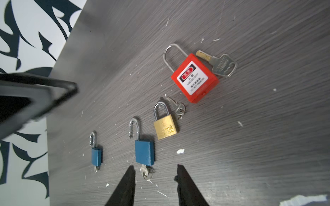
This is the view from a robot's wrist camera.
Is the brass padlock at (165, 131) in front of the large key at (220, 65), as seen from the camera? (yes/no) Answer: no
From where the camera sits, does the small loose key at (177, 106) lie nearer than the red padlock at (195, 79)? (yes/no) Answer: no
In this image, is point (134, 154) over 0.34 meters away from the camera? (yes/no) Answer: no
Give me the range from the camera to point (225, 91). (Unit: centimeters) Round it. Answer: Roughly 15 centimeters.
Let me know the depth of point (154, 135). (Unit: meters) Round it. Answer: Point (154, 135) sits about 0.20 meters away.
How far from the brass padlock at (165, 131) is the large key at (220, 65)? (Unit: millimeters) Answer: The distance is about 109 millimeters.
